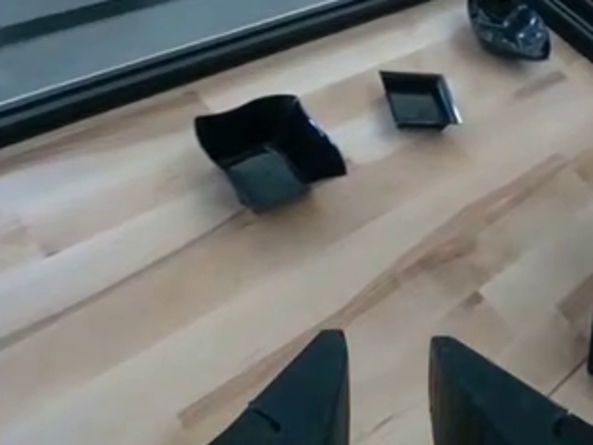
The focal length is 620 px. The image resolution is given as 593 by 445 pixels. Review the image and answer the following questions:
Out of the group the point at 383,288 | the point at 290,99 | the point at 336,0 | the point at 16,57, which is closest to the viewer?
the point at 383,288

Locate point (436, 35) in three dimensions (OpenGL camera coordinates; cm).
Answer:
(14.0, 18.6, -61.0)

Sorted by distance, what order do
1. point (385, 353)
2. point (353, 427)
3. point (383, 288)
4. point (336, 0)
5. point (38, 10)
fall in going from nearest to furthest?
point (353, 427) → point (385, 353) → point (383, 288) → point (336, 0) → point (38, 10)

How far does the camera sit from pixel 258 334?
15.36 inches

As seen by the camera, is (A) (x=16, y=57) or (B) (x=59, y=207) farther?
(A) (x=16, y=57)

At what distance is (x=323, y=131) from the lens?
1.504 feet

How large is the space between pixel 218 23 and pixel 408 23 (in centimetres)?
145.2

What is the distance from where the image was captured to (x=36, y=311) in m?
0.376

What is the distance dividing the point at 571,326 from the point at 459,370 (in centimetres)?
39.1

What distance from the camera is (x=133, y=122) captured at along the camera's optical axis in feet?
1.568

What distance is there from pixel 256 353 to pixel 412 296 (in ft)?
0.387

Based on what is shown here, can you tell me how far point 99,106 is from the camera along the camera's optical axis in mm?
473

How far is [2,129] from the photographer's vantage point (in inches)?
17.15

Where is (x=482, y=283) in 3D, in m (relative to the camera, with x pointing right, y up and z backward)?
(0.137, -0.045, -0.442)

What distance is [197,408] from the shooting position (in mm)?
356

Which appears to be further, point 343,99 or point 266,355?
point 343,99

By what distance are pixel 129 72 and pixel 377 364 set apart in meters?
0.288

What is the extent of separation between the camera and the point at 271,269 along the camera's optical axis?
420mm

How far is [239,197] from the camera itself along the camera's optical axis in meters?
0.449

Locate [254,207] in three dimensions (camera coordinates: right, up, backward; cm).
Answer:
(-2.8, 1.0, -44.1)

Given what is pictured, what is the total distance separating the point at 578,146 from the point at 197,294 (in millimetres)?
374

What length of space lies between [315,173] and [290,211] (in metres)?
0.033

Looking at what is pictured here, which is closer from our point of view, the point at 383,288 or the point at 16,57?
the point at 383,288
